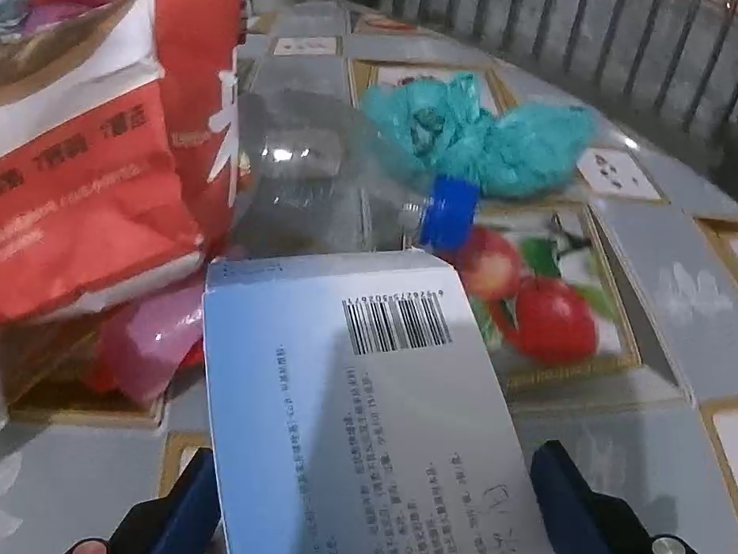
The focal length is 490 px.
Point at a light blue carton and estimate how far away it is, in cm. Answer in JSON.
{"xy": [381, 496], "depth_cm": 10.2}
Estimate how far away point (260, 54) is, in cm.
37.4
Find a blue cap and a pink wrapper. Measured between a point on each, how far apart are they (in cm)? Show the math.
Blue cap: at (444, 211), depth ≈ 17.7 cm
Pink wrapper: at (151, 345), depth ≈ 14.2 cm
Offset across the image ≈ 10.8 cm
Depth offset = 17.7 − 14.2 = 3.5 cm
Straight-line distance = √(offset across the image² + depth offset²) = √(10.8² + 3.5²) = 11.4 cm
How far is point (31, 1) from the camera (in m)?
0.803
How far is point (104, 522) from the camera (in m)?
0.126
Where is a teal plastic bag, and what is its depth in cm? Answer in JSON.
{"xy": [484, 131], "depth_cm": 21.6}
